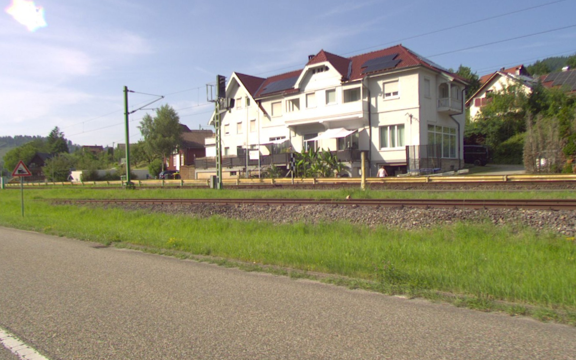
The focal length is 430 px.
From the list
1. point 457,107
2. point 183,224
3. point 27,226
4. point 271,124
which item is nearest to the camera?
point 183,224

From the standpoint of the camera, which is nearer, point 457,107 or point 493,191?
point 493,191

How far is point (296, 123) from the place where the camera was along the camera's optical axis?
136 ft

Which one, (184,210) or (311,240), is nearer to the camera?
(311,240)

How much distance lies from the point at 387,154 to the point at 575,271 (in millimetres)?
30710

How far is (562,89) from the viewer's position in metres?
50.0

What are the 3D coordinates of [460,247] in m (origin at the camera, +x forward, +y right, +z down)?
(7.78, 3.06, 1.17)

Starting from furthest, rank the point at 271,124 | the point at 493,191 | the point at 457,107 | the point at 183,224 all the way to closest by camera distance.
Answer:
the point at 271,124 → the point at 457,107 → the point at 493,191 → the point at 183,224

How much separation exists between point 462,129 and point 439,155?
38.7 ft

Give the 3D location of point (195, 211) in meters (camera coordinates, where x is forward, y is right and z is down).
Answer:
(16.01, -3.46, 1.15)

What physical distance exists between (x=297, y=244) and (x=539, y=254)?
4507 mm

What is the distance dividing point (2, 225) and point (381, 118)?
92.5ft

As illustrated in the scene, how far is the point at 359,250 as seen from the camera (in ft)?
26.4

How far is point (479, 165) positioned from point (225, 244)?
123 feet

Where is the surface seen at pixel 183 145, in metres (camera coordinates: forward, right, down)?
(67.09, -16.37, -5.20)

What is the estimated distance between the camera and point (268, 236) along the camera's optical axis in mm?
11534

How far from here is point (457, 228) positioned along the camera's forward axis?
9457 millimetres

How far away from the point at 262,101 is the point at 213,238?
35.8m

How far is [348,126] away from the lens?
38.9 metres

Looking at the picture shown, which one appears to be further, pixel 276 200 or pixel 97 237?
pixel 276 200

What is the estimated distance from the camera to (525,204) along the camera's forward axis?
11.6m

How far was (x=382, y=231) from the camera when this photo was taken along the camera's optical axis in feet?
33.4

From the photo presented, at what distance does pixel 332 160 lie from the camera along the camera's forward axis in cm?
3638
